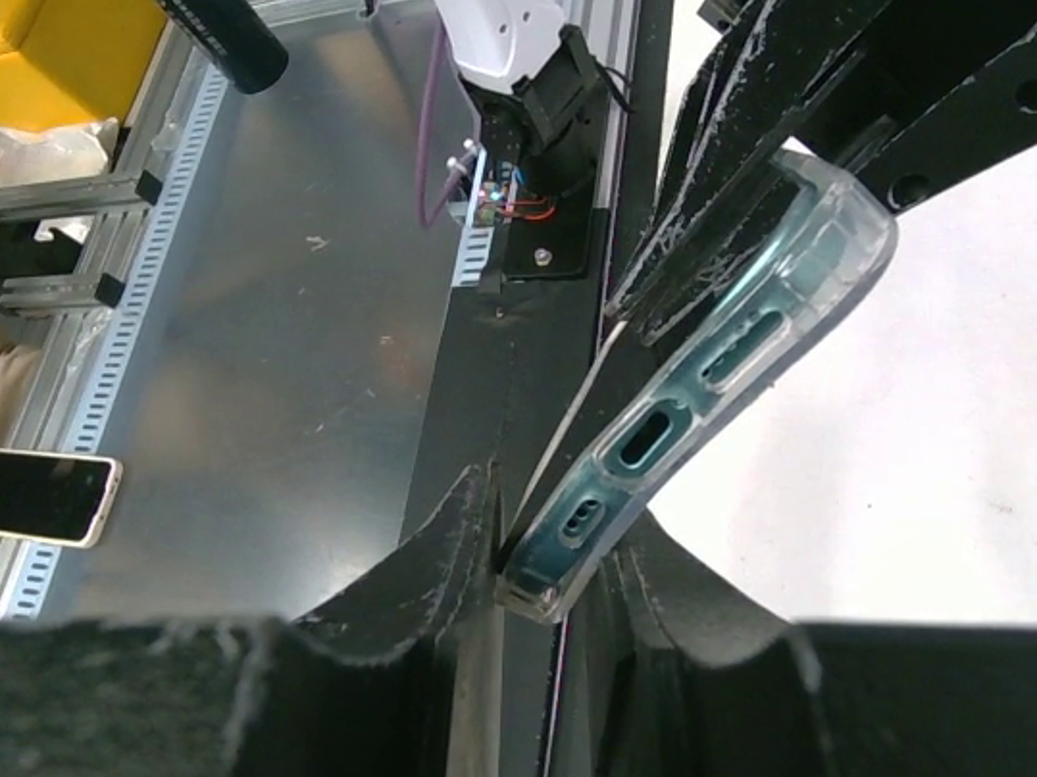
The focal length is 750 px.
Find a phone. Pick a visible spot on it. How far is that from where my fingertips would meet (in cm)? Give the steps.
Where the fingertips would meet: pixel (545, 486), depth ≈ 14.9 cm
Phone: pixel (35, 497), depth ≈ 64.8 cm
Ahead = object depth − fingertip depth = 64.8 − 14.9 = 49.9 cm
Right of the fingertips ≈ -45.1 cm
Down from the fingertips ≈ 6.9 cm
Distance = √(ahead² + right² + down²) = √(49.9² + (-45.1)² + 6.9²) = 67.6 cm
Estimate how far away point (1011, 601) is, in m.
0.403
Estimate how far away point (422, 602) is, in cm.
8.3
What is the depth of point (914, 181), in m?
0.171
